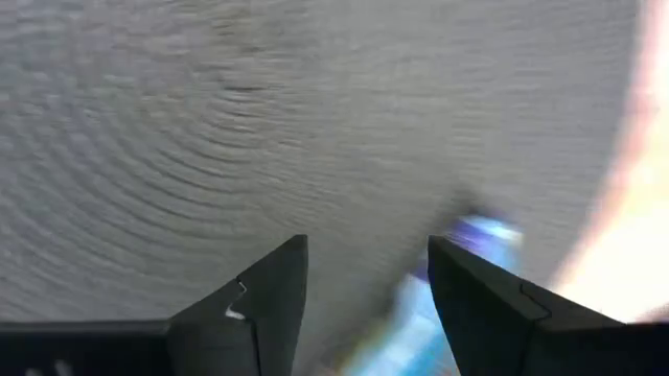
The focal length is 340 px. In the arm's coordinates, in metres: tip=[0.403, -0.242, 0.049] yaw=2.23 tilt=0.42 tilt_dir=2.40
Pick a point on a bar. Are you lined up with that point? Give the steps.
Bar: pixel (416, 325)
Where the gripper would land: (335, 221)
Offset right in the picture ≈ 0.036 m
Offset up in the picture ≈ -0.053 m
Picture right, in the arm's axes = (cos(yaw), sin(yaw)) = (cos(2.23), sin(2.23)) = (-0.612, 0.790)
Picture up, in the arm's axes = (-sin(yaw), cos(yaw)) = (-0.790, -0.612)
Move = offset right × picture right + offset up × picture up = 0.036 × (-0.612, 0.790) + (-0.053) × (-0.790, -0.612) = (0.020, 0.061) m
New position = tip + move = (0.403, -0.242) + (0.020, 0.061) = (0.423, -0.181) m
Distance to move = √(0.020² + 0.061²) = 0.064 m
Lined up (within 0.02 m)? 0.064 ≥ 0.02, so no
